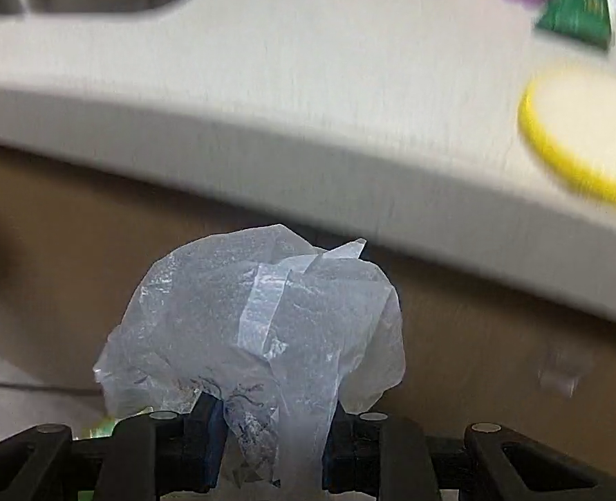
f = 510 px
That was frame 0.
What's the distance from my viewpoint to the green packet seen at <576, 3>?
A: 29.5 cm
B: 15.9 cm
A: 29.5 cm
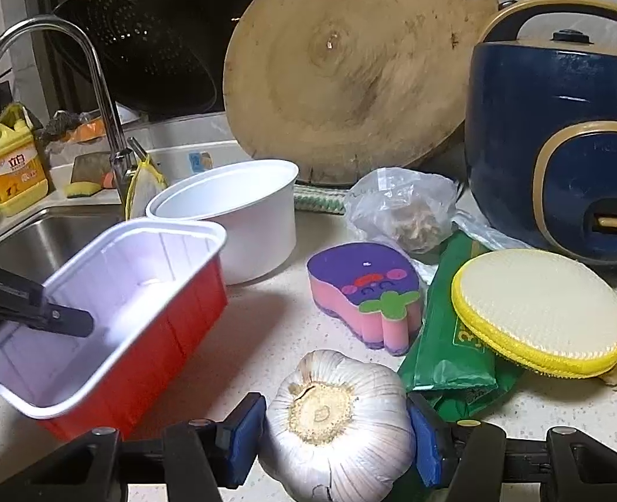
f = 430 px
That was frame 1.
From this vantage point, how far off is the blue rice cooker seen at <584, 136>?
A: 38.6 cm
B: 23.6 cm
B: 23.6 cm
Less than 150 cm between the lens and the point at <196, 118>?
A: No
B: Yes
B: Yes
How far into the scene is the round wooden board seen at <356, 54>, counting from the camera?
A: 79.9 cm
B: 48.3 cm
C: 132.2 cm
B: 48.3 cm
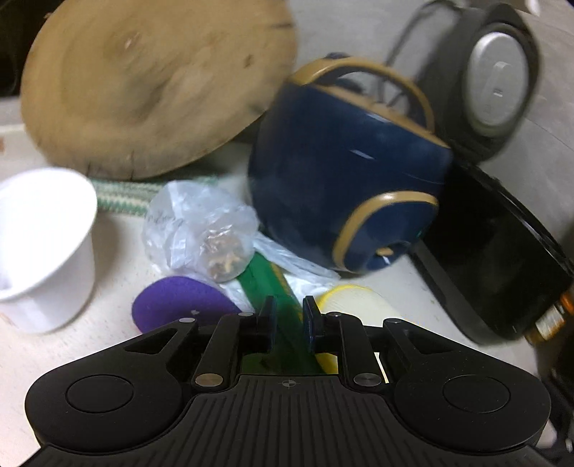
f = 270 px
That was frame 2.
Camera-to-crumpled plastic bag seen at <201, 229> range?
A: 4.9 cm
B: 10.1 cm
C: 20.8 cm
C: 20.8 cm
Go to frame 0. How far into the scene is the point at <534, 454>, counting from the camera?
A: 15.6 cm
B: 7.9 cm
B: 7.9 cm
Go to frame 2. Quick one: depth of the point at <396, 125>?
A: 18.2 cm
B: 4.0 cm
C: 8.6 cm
A: 18.2 cm
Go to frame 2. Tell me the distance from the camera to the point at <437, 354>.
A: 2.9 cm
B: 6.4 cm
B: 6.4 cm
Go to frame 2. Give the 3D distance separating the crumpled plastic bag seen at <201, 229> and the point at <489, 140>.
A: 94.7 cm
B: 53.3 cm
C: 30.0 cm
B: 53.3 cm
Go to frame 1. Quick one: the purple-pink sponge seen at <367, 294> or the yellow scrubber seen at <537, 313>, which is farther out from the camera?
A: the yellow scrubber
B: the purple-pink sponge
B: the purple-pink sponge
